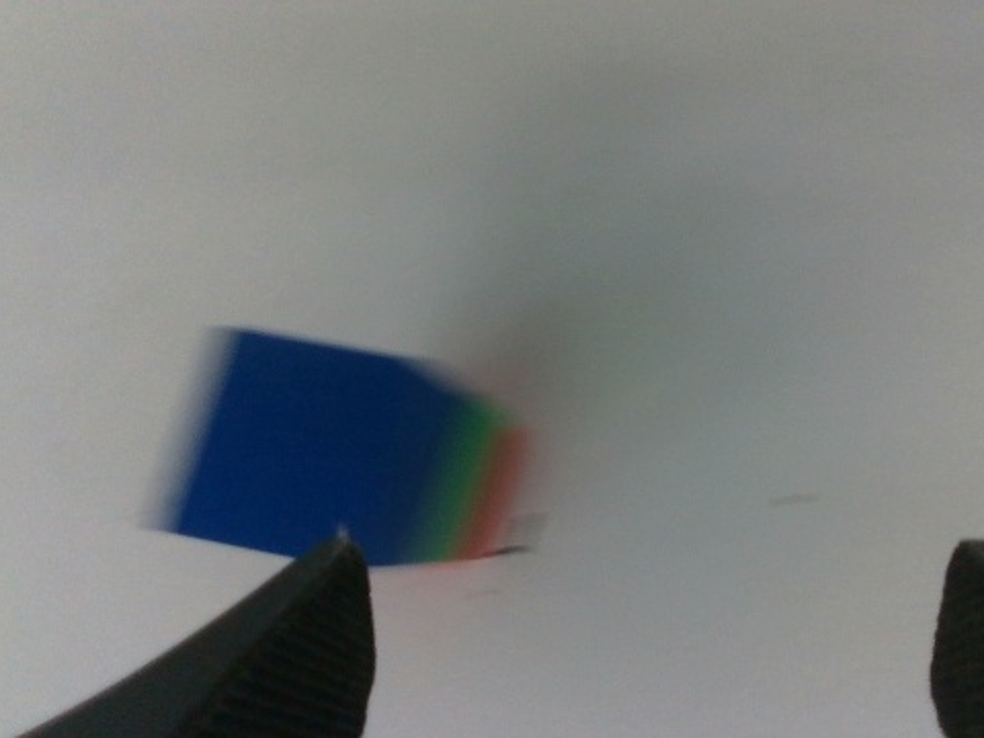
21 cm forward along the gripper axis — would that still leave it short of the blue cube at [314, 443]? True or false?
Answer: False.
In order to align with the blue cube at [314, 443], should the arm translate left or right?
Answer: Left.
